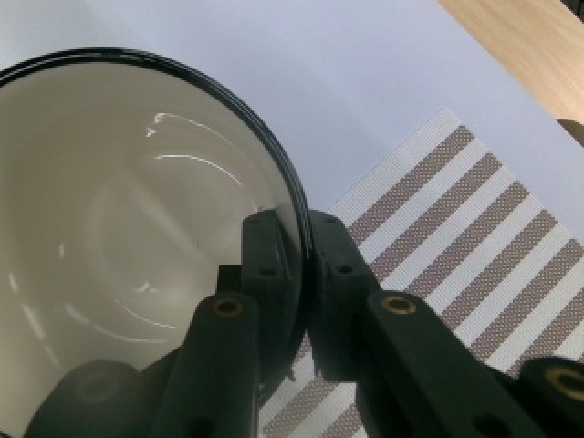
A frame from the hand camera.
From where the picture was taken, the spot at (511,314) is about 23.2 centimeters away.
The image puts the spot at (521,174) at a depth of 25.0 centimeters.
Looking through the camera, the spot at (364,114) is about 24.1 centimeters away.
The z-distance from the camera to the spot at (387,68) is 25.0 centimeters.
